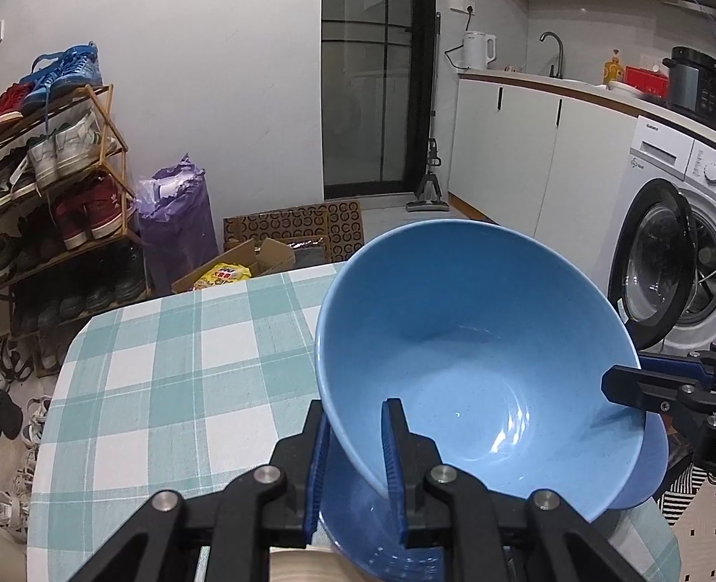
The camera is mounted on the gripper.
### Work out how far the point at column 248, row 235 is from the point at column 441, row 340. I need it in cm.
101.7

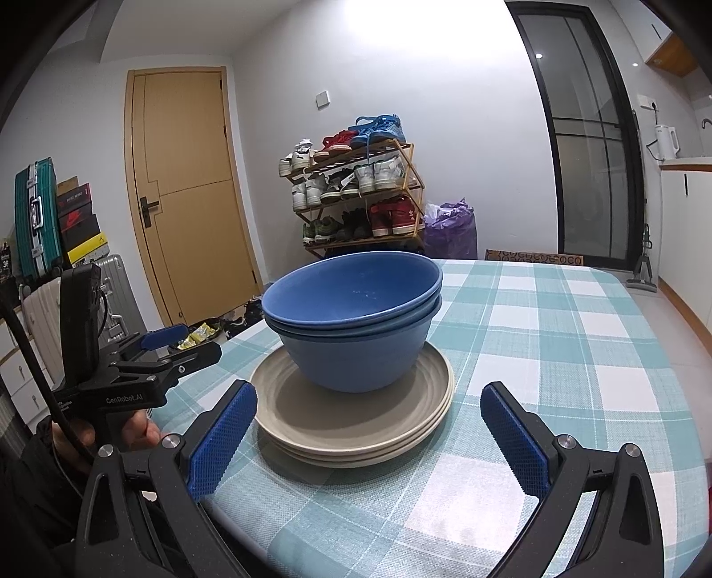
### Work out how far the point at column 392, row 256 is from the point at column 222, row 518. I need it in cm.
31.7

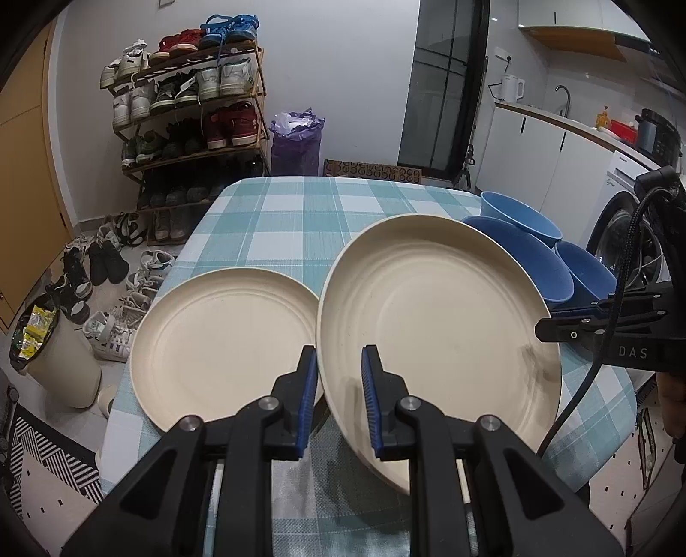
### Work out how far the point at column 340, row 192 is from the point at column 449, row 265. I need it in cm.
39.2

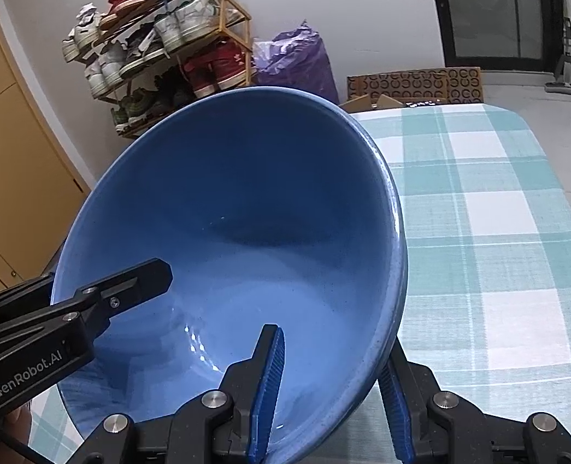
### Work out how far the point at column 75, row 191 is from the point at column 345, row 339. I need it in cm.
232.8

